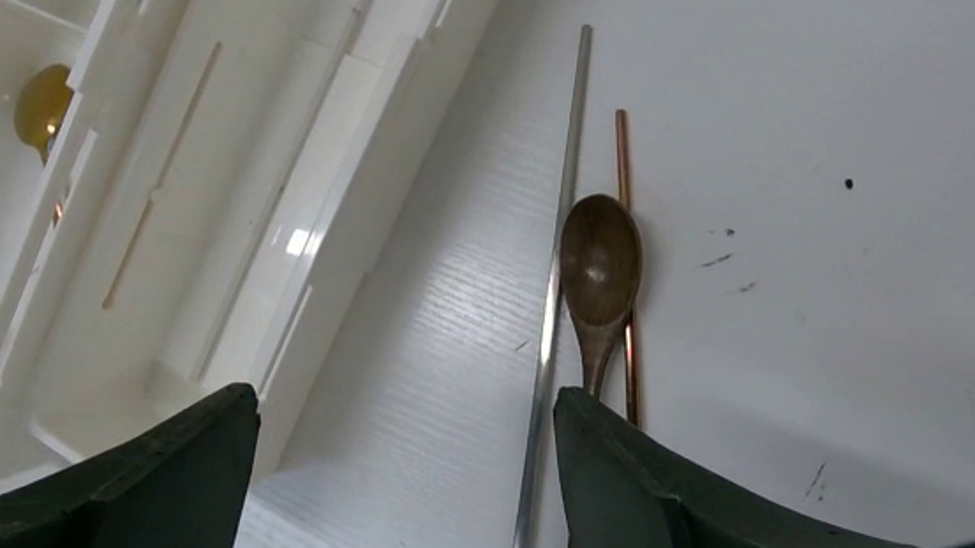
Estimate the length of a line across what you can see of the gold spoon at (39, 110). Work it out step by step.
Physical size ≈ 4.5 cm
Opposite edges: (26, 145), (58, 64)
Apparent size = √((58 − 26)² + (145 − 64)²) = 87 px
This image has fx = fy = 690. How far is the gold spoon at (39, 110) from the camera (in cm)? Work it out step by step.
Depth = focal length × physical size / apparent size = 690 × 4.5 / 87 = 35.7 cm
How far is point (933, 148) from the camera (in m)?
0.239
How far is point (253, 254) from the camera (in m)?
0.316
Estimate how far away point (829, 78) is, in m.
0.251
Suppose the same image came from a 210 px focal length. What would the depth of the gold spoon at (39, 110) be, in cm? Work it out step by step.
Depth = focal length × physical size / apparent size = 210 × 4.5 / 87 = 10.9 cm
